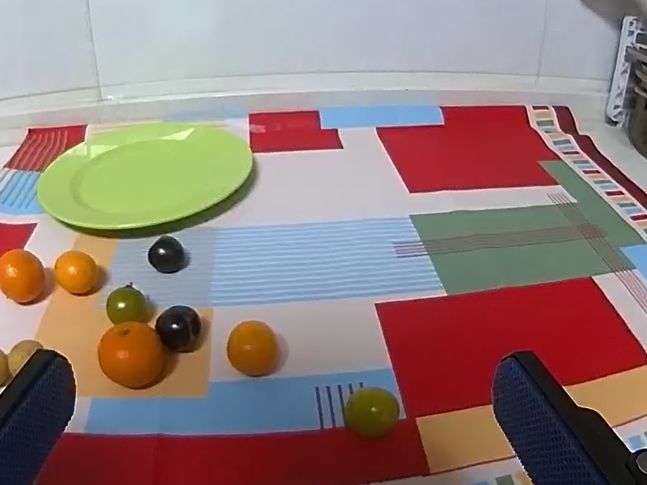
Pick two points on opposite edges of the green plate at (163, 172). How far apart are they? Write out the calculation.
Physical span ≈ 21.4 cm
Edges: (37, 193), (251, 158)
Span in the image = √((251 - 37)² + (193 - 158)²) = 217 px
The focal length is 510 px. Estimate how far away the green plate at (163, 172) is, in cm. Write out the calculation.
Distance = focal length × physical span / span in the image = 510 × 21.4 / 217 = 50.3 cm
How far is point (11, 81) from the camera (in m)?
0.580
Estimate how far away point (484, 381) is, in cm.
27.9
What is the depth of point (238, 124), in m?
0.590
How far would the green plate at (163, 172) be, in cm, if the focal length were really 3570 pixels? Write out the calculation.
Distance = focal length × physical span / span in the image = 3570 × 21.4 / 217 = 352.1 cm
